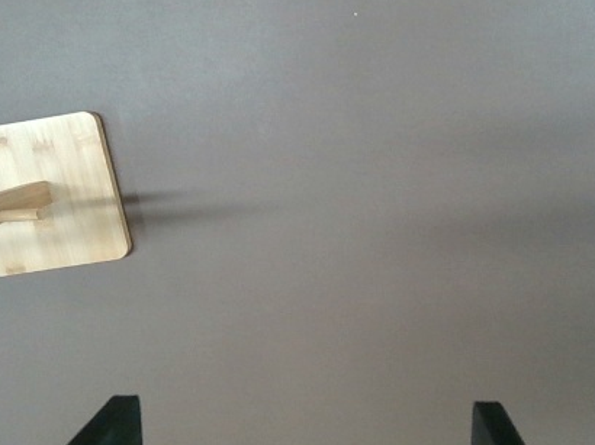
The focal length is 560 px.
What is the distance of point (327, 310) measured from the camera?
2.085 feet

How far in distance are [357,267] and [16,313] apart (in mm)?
394

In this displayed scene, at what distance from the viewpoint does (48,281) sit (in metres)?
0.655

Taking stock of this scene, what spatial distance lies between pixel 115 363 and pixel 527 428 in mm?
493

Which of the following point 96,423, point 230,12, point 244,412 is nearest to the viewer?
point 96,423

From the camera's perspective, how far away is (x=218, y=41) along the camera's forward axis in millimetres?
577

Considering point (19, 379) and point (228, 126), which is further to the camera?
point (19, 379)

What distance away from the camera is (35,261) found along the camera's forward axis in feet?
2.093

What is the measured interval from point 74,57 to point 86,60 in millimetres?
12

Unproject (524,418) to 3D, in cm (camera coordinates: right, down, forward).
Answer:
(27.0, 23.3, 64.6)

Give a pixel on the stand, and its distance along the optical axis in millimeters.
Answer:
(41, 193), 598 millimeters

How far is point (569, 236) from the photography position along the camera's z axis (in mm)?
592

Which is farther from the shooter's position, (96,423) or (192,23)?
(192,23)

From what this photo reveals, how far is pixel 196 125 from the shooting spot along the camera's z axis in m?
0.599

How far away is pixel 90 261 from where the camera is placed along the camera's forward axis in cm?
63.3

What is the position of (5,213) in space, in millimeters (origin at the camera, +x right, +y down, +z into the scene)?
(-245, -7, 492)

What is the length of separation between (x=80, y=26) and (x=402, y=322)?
46.3 centimetres

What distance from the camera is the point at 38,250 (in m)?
0.635
